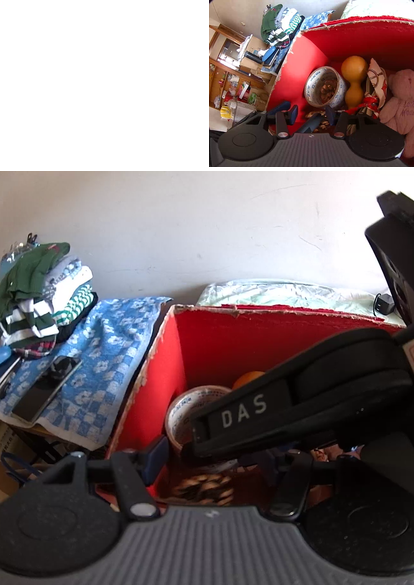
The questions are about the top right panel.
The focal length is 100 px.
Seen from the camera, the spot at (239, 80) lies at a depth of 1.633 m.
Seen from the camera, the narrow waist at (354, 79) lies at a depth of 0.153 m.
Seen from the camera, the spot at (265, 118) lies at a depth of 0.074 m.
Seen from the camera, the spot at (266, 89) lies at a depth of 1.838 m.
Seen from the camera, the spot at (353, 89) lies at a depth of 0.152 m.
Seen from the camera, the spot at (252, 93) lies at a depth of 1.554 m.
